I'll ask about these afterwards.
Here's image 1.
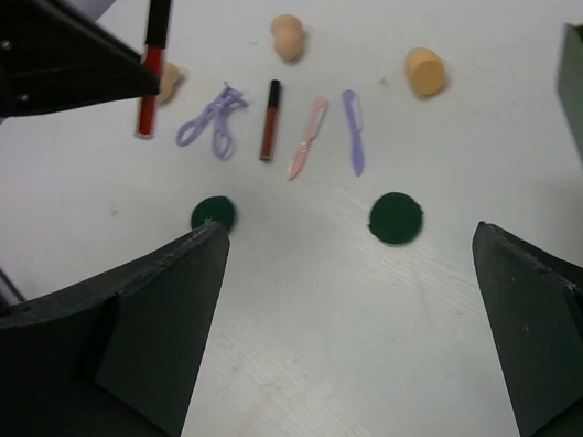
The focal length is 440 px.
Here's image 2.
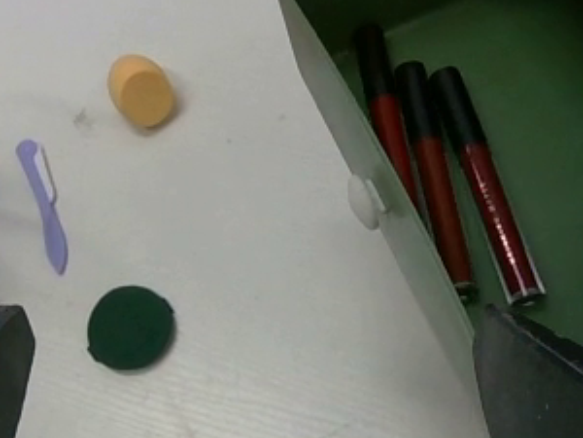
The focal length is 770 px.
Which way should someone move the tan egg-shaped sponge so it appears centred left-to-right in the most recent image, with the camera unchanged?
right

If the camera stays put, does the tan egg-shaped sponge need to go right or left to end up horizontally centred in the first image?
left

